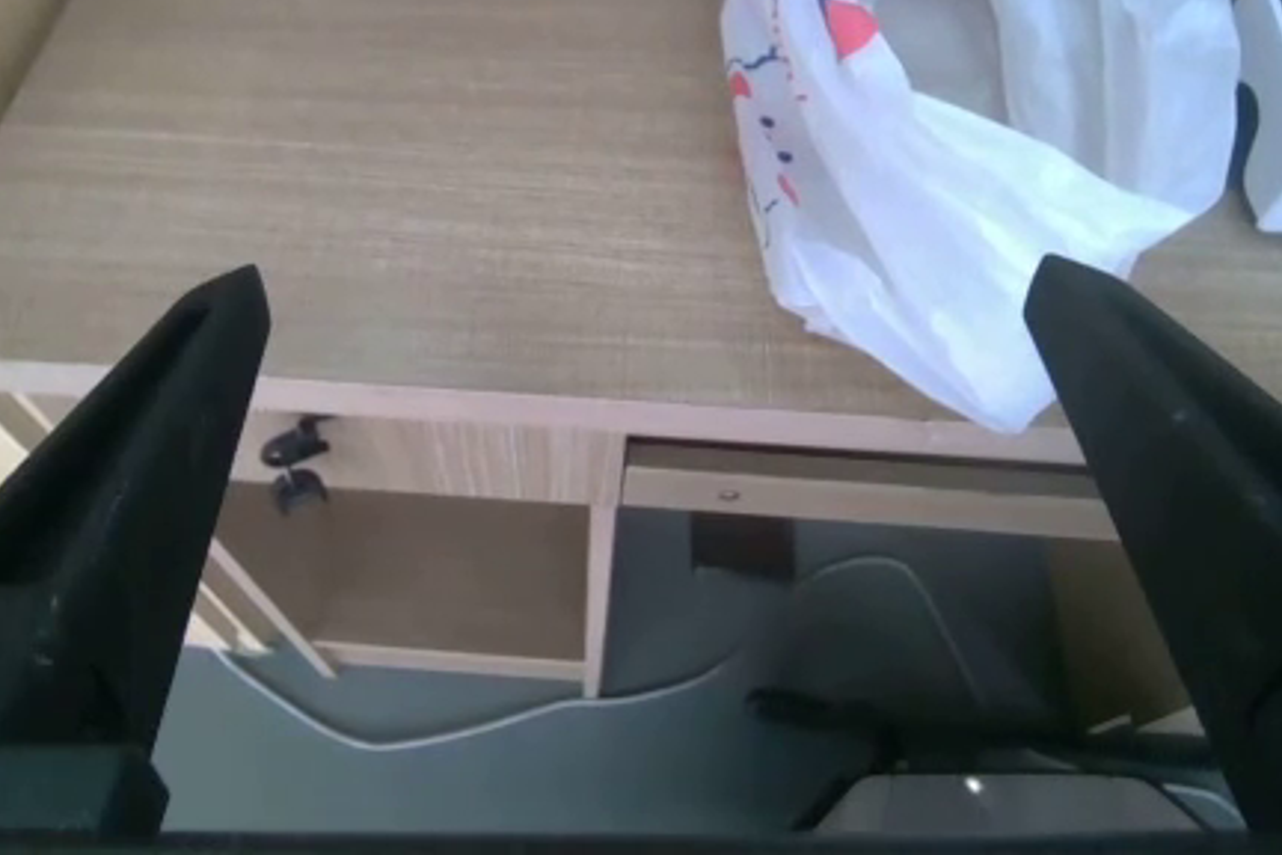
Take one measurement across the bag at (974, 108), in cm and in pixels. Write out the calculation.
Physical span: about 18.9 cm
Edges: (734, 108), (1233, 108)
Span in pixels = 1233 - 734 = 499 px
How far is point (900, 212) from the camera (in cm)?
34.0
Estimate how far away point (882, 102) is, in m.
0.324
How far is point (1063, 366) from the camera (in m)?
0.125
